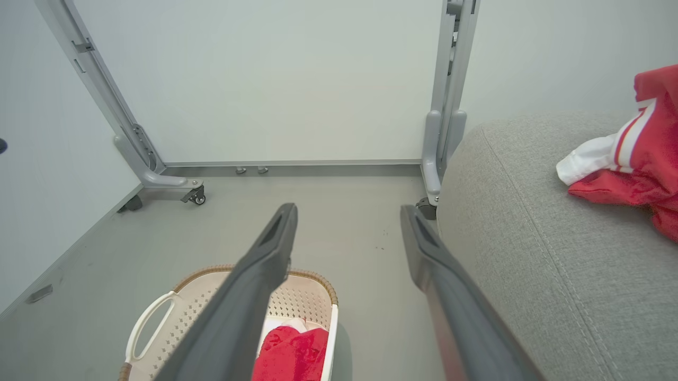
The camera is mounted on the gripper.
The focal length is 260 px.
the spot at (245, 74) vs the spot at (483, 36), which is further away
The spot at (245, 74)
